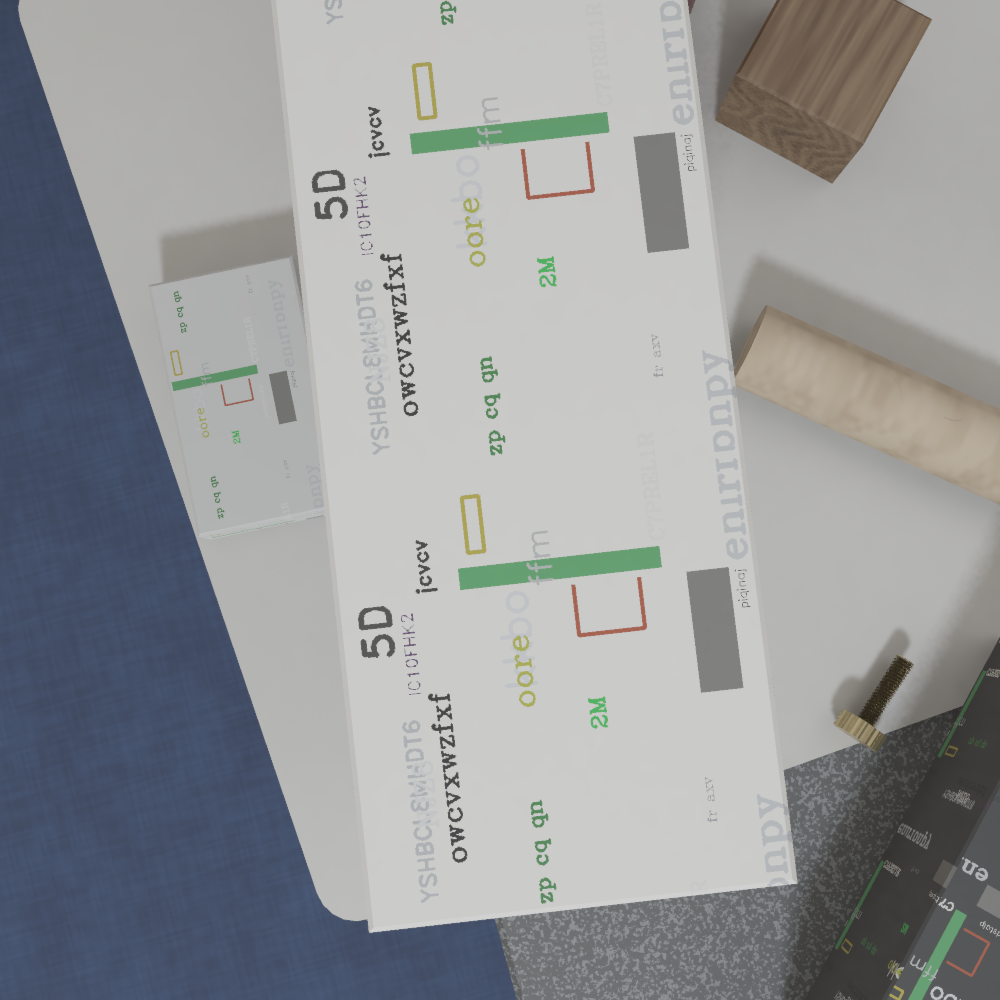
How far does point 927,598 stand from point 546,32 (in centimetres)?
26.3

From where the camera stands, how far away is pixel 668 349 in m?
0.207

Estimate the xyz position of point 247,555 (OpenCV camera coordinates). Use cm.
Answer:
(-7.4, 1.6, 42.6)

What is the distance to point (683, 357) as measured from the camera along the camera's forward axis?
20.7 centimetres

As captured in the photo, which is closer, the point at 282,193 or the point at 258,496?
the point at 258,496

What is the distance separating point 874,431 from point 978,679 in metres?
0.080

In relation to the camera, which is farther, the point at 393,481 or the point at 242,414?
the point at 242,414

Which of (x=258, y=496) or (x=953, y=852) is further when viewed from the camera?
(x=258, y=496)

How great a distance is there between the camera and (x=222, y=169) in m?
0.434

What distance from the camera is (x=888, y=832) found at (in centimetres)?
42.3

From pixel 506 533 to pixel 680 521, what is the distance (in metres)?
0.025

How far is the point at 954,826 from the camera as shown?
0.379m

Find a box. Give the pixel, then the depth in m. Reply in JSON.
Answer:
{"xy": [529, 457], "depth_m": 0.206}

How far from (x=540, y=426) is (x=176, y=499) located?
1094mm

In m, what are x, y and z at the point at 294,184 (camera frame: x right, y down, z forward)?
(-0.029, -0.045, 0.209)

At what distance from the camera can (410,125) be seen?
20.9 centimetres

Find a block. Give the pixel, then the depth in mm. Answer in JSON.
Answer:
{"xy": [821, 78], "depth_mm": 395}

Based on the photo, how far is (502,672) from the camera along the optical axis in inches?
8.04

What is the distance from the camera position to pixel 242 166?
434 mm
